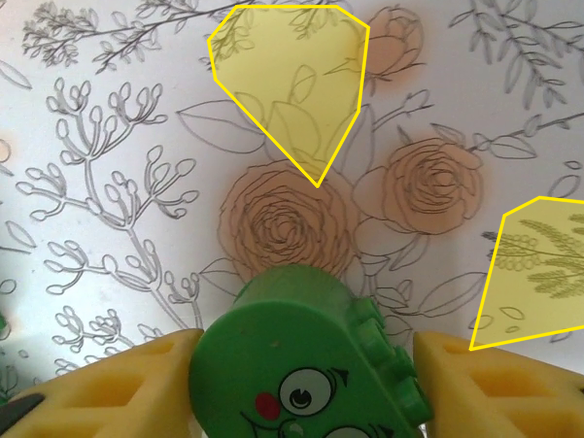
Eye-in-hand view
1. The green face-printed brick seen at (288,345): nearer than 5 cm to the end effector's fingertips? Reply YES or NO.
YES
